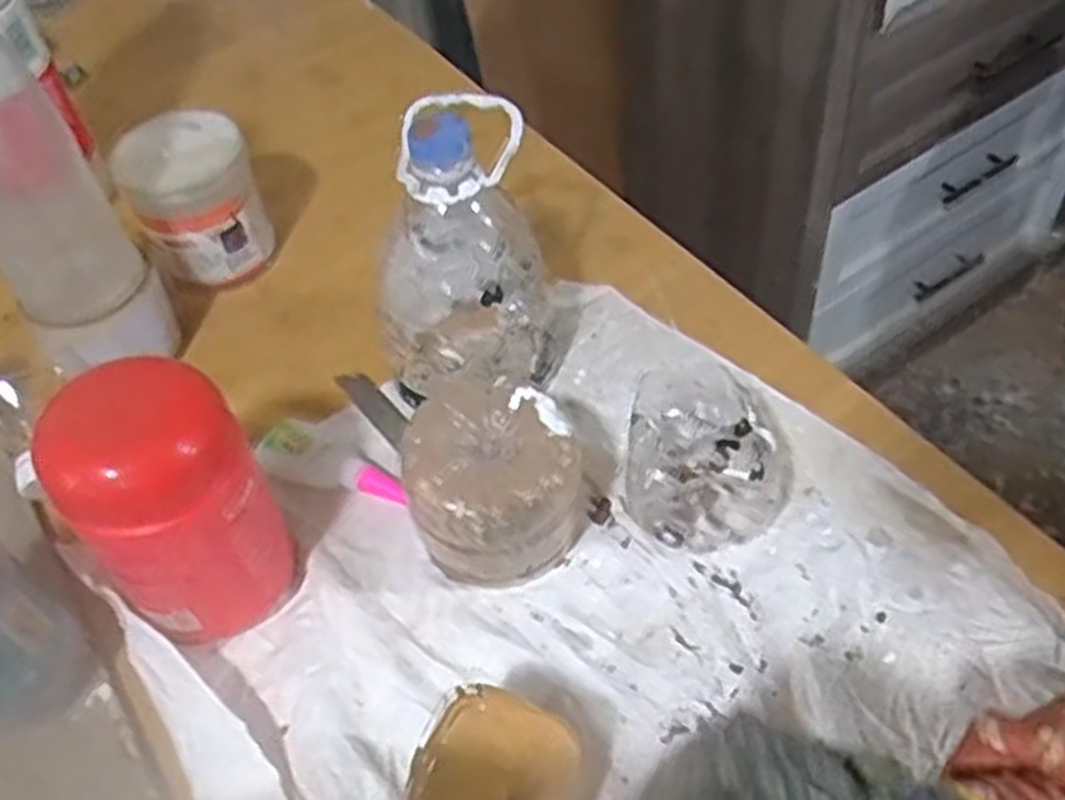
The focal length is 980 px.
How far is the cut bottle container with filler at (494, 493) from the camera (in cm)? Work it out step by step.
Edges: (489, 382), (489, 587)
True span ≈ 10.3 cm
Span in pixels = 587 − 382 = 205 px
Distance = focal length × true span ÷ span in pixels = 980 × 10.3 ÷ 205 = 49.2 cm
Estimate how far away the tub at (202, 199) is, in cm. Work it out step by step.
Edges: (157, 114), (240, 281)
True span ≈ 12.3 cm
Span in pixels = √((240 − 157)² + (281 − 114)²) = 186 px
Distance = focal length × true span ÷ span in pixels = 980 × 12.3 ÷ 186 = 64.8 cm
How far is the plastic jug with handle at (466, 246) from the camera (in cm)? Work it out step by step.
Edges: (448, 92), (492, 381)
True span ≈ 16.1 cm
Span in pixels = √((492 − 448)² + (381 − 92)²) = 292 px
Distance = focal length × true span ÷ span in pixels = 980 × 16.1 ÷ 292 = 54.0 cm
